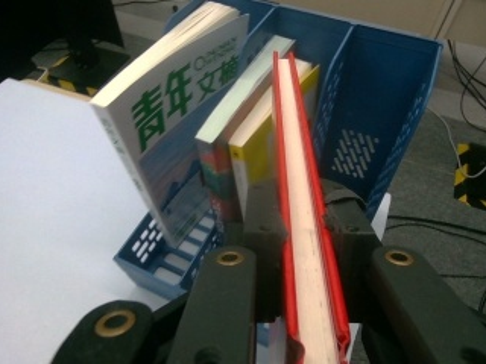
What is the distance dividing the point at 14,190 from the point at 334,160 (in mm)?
509

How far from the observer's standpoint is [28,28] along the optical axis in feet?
5.165

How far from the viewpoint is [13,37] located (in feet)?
4.990

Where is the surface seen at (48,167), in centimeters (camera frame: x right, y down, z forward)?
(-32.8, -2.4, 57.7)

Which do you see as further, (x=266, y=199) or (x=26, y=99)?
(x=26, y=99)

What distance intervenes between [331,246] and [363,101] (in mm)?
338

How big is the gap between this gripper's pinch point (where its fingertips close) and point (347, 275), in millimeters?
40

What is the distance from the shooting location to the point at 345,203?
3.45 inches

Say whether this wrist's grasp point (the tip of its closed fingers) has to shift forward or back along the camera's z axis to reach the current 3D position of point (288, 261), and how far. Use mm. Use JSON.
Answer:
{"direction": "back", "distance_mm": 38}

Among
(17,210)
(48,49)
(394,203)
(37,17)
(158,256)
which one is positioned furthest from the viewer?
(48,49)

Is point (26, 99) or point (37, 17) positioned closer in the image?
point (26, 99)

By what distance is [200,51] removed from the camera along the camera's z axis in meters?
0.331

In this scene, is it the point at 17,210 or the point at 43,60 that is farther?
the point at 43,60

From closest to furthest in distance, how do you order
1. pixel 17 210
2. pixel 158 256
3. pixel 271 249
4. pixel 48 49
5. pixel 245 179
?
pixel 271 249, pixel 245 179, pixel 158 256, pixel 17 210, pixel 48 49

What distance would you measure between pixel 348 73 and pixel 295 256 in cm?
32.9

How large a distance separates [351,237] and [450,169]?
60.84 inches

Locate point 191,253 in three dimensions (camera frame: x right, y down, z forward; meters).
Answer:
(-0.071, 0.102, 0.473)

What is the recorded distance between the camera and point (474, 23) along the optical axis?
48.78 inches

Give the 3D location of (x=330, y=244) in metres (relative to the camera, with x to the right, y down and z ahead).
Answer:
(0.021, 0.015, 0.076)

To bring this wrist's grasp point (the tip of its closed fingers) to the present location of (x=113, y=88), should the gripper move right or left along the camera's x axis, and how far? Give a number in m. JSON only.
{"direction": "left", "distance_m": 0.123}

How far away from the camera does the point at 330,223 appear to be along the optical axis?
8.0cm

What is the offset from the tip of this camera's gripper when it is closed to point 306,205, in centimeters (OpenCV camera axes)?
(0.1, 0.0, -2.5)

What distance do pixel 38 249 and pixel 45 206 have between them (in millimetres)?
73

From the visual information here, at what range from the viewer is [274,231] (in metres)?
0.076

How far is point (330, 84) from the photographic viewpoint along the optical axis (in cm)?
30.1

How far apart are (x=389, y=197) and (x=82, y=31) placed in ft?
5.471

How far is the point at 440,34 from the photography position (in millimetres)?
1325
